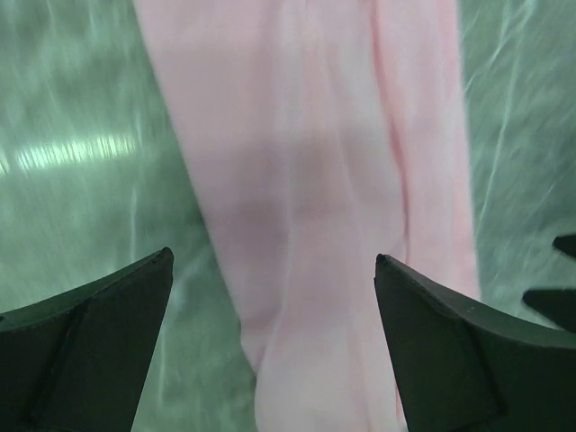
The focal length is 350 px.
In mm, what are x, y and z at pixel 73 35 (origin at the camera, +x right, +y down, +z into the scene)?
(-122, -104, 199)

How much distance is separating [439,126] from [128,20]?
0.788ft

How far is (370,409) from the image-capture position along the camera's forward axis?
1.012 feet

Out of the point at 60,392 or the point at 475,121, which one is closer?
the point at 60,392

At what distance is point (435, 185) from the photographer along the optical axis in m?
0.30

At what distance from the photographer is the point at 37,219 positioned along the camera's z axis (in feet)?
0.67

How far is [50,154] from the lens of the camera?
0.666ft

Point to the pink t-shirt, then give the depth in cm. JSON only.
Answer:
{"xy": [306, 180], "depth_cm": 25.8}

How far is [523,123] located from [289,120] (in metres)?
0.23

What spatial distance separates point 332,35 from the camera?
0.25 m

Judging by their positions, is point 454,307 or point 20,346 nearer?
point 20,346

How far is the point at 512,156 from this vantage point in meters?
0.32

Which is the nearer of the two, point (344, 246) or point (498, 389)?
point (498, 389)

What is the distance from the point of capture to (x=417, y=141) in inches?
11.25

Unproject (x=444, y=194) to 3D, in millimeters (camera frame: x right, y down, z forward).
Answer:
(136, -20, 303)

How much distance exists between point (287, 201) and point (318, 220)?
0.03 meters

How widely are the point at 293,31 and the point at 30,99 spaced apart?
0.17 m

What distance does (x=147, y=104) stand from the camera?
0.22 m
